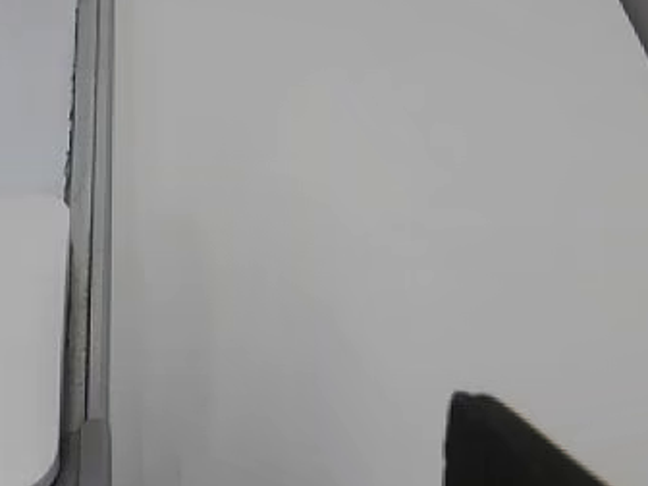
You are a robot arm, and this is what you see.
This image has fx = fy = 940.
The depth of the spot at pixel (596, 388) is 16 in.
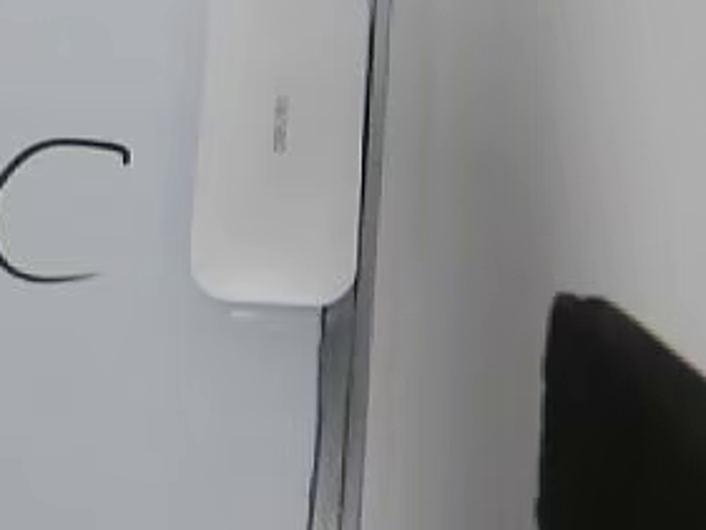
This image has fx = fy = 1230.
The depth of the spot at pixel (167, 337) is 18 in.
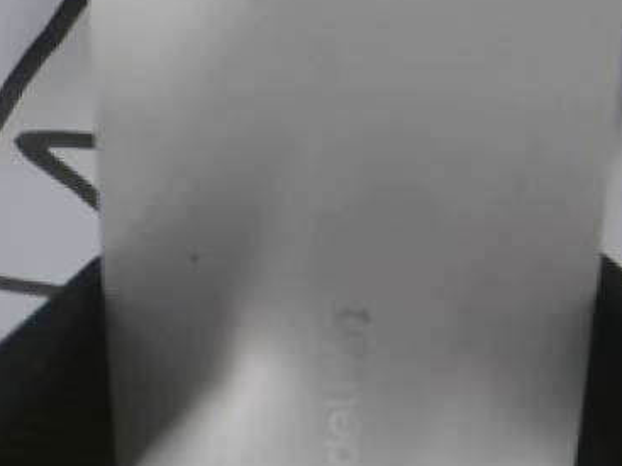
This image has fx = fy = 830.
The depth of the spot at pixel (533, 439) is 4 in.
